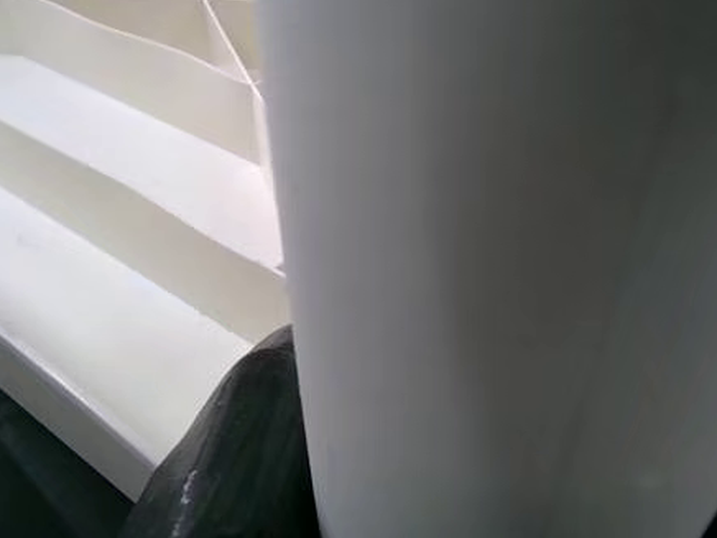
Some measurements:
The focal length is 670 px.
Is it the case that the spot at pixel [199, 430] lies farther from the camera than the spot at pixel [546, 79]?
=> yep
Camera distance of the spot at pixel [656, 310]? Round it. Answer in a sentence.
=> From the viewpoint of this photo, the spot at pixel [656, 310] is 2 inches away.
What's the 3D distance the spot at pixel [416, 104] to the spot at pixel [656, 310]? Round it. Answer in a sentence.
=> The direct distance between the spot at pixel [416, 104] and the spot at pixel [656, 310] works out to 1 inch.
Tell me the distance from the camera to the spot at pixel [416, 104]. Round it. Answer in a sentence.
=> The spot at pixel [416, 104] appears at a camera distance of 2 inches.
